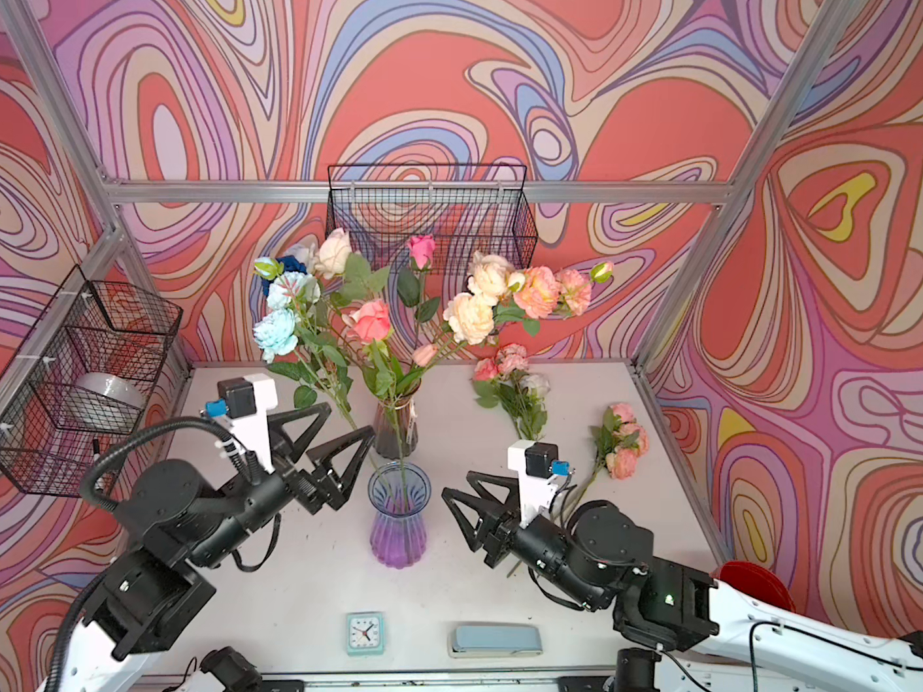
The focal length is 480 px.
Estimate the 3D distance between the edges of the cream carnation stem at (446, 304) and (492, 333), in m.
0.084
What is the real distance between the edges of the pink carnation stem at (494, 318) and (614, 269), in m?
0.186
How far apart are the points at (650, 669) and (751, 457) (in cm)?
48.7
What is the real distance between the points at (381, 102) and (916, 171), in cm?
76.8
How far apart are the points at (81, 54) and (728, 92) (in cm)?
108.0
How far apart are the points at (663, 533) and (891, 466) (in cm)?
46.6
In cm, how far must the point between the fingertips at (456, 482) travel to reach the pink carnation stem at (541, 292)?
31.4
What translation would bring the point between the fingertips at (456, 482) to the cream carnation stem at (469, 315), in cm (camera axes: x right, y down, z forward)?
3.2, -23.5, 10.2
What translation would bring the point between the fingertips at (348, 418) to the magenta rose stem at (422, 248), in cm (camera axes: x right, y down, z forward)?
9.8, -27.4, 25.3
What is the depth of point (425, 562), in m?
0.896
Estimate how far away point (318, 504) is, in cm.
47.6
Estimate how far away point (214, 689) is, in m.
0.620
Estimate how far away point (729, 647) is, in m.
0.458
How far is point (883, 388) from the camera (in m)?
0.657
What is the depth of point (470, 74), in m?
0.816
